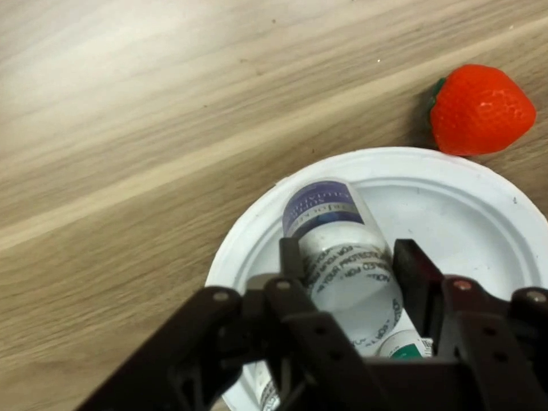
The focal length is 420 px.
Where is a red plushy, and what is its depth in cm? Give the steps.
Location: (482, 111)
Edges: (448, 74), (502, 149)
Span in pixels = sqrt((502 - 448)^2 + (149 - 74)^2) = 92 px
Physical span ≈ 4.5 cm
Depth = focal length * physical span / span in pixels = 420 * 4.5 / 92 = 20.5 cm
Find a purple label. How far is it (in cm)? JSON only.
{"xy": [325, 211], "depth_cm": 18.3}
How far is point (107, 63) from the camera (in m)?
0.23
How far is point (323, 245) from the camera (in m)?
0.16
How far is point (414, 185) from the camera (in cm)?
23.1
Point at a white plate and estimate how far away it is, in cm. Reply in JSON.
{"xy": [454, 245], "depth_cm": 25.6}
